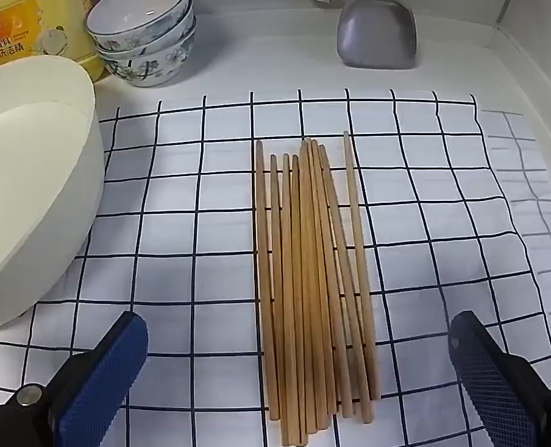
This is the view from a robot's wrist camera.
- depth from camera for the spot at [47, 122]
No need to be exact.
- ~33 centimeters.
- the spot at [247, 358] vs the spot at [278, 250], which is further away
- The spot at [278, 250].
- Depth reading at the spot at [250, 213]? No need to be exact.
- ~30 centimeters.
